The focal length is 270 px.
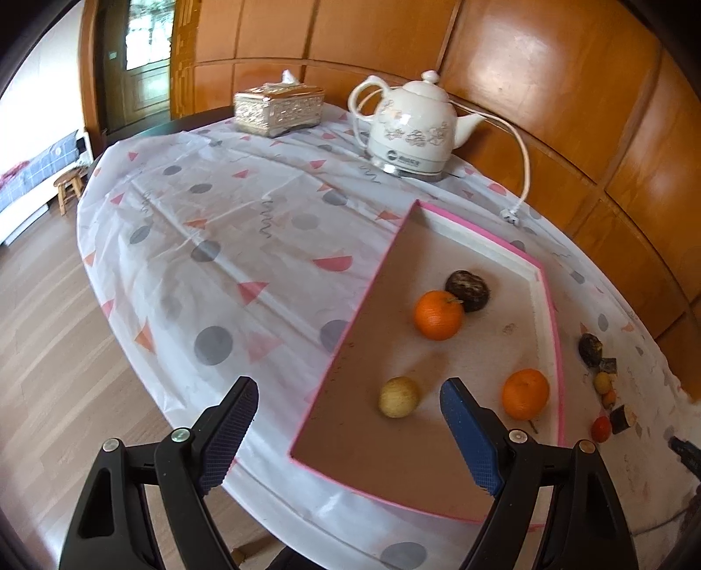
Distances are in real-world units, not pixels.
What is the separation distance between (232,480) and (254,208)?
27.6 centimetres

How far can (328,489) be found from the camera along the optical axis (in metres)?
0.139

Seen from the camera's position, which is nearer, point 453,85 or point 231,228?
point 231,228

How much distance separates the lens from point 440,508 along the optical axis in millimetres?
132

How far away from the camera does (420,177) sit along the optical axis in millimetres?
420

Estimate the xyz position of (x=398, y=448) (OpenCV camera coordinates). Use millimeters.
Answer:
(33, 93, 156)

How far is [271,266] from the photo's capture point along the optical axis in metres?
0.234

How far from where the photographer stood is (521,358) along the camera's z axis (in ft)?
0.722

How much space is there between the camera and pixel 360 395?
175 mm

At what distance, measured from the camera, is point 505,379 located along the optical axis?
0.203m

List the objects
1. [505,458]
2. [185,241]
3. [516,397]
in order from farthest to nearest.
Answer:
[185,241] → [516,397] → [505,458]

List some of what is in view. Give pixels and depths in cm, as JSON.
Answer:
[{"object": "pink-rimmed tray", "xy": [550, 306], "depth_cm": 23.9}, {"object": "pale yellow fruit", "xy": [399, 397], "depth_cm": 15.7}, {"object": "dark round fruit", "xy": [467, 289], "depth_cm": 22.9}, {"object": "ornate tissue box", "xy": [278, 107], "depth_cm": 41.1}, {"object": "white electric kettle", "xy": [409, 131], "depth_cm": 35.5}]

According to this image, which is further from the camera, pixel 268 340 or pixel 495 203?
pixel 495 203

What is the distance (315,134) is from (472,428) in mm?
583

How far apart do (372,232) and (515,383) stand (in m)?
0.214

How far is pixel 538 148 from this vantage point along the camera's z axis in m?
0.357

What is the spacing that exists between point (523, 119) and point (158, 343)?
2.111 feet

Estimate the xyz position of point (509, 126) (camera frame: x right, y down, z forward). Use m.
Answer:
(0.288, -0.319, 0.338)
